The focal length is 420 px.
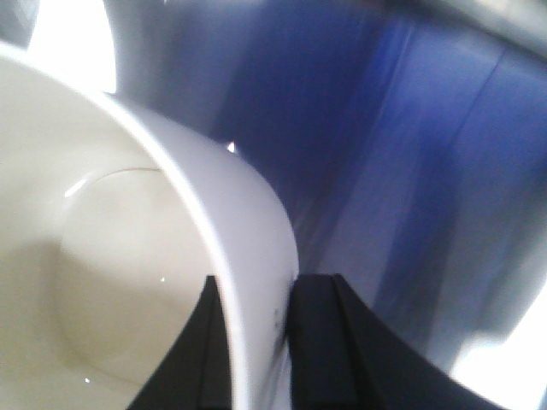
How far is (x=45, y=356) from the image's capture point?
0.553ft

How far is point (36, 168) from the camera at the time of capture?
0.473 feet

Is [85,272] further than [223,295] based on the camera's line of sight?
Yes

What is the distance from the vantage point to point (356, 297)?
3.95 inches

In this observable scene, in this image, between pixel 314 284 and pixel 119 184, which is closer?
pixel 314 284

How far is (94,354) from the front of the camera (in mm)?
175

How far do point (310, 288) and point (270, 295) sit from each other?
0.058ft

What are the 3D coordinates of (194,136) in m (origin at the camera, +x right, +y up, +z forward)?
(-0.022, 0.015, 0.118)

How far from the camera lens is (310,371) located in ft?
0.256

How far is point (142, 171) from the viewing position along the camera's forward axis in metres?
0.162

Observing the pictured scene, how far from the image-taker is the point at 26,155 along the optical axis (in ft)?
0.448

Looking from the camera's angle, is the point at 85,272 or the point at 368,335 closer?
the point at 368,335

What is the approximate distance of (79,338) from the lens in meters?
0.176

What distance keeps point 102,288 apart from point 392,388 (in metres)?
0.136

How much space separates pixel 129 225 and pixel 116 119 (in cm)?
9.3

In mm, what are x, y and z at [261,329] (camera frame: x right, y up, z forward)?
(-2, -26, 80)

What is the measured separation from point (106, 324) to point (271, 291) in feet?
0.364

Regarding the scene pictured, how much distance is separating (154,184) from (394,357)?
0.114 m

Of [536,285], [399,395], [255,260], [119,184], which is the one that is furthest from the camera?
[536,285]

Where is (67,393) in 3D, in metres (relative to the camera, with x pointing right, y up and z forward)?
(-0.077, -0.077, 0.161)

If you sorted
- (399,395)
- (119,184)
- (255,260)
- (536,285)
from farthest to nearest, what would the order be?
(536,285)
(119,184)
(255,260)
(399,395)

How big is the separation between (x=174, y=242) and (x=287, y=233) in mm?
59

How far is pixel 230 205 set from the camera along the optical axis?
0.289ft
